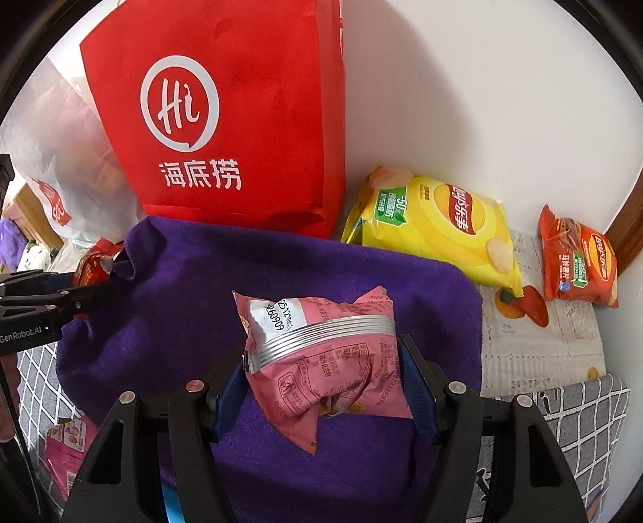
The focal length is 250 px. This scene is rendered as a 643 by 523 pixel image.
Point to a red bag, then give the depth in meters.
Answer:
(241, 121), 0.131 meters

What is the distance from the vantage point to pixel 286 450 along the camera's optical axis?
0.129m

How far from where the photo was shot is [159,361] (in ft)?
0.533

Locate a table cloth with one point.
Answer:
(535, 346)

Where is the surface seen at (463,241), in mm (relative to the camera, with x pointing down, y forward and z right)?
(-29, 196, 122)

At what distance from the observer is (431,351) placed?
15.9cm

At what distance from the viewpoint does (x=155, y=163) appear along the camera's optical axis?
0.563ft

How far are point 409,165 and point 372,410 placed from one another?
0.800 feet

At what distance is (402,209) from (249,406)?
19.7 centimetres

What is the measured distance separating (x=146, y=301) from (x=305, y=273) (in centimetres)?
16.3

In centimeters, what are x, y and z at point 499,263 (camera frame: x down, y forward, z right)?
(-1.0, 19.2, 16.2)

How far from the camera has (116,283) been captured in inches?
7.27

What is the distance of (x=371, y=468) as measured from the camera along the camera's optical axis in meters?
0.118

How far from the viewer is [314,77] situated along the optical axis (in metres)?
0.101

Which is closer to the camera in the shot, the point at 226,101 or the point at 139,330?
the point at 226,101

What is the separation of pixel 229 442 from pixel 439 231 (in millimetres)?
233

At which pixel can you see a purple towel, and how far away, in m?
(281,274), 0.211 m

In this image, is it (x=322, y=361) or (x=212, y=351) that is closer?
(x=322, y=361)

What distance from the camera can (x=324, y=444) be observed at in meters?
0.131

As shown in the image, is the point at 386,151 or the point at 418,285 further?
the point at 386,151
